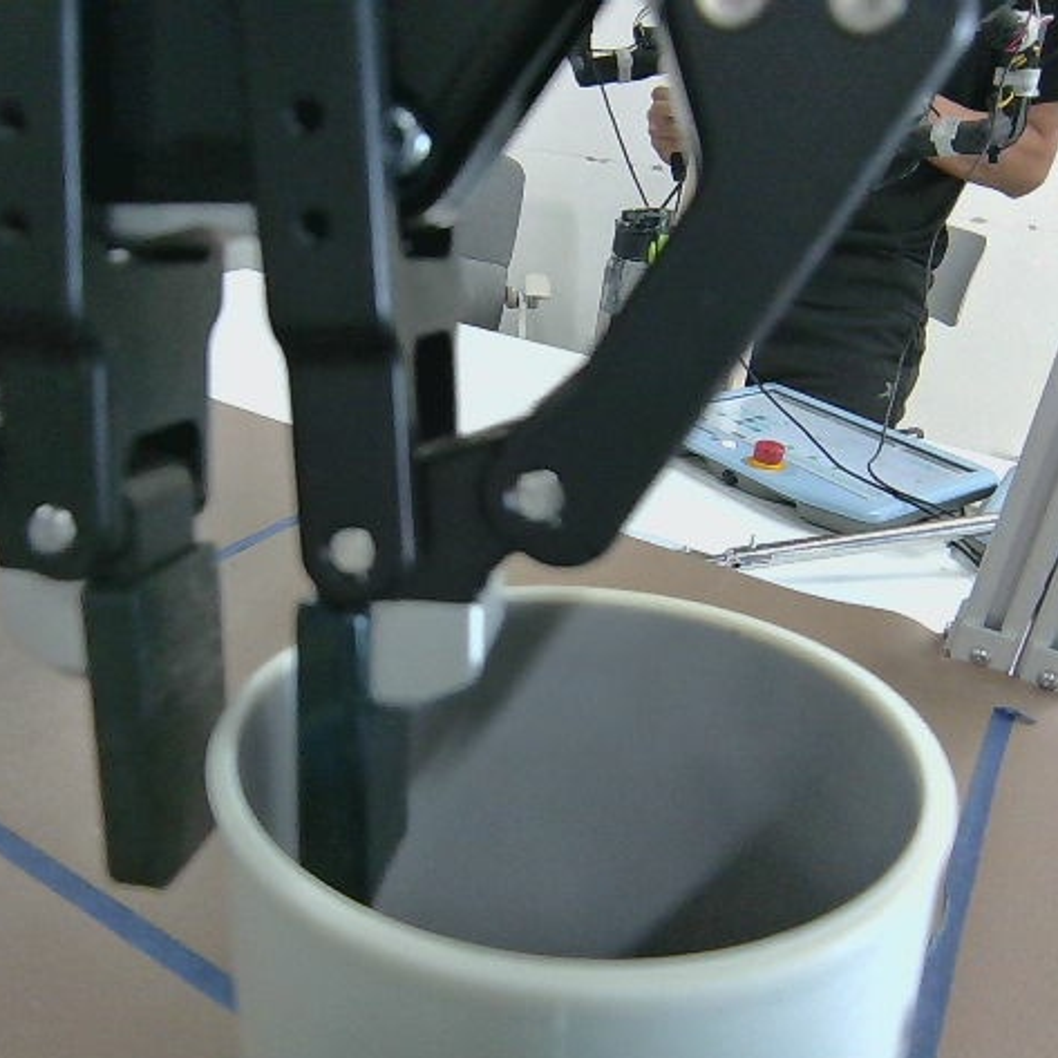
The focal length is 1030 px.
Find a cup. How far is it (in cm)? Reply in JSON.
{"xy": [669, 862], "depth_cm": 15.7}
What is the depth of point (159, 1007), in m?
0.324
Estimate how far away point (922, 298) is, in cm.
143.0
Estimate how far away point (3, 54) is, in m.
0.096
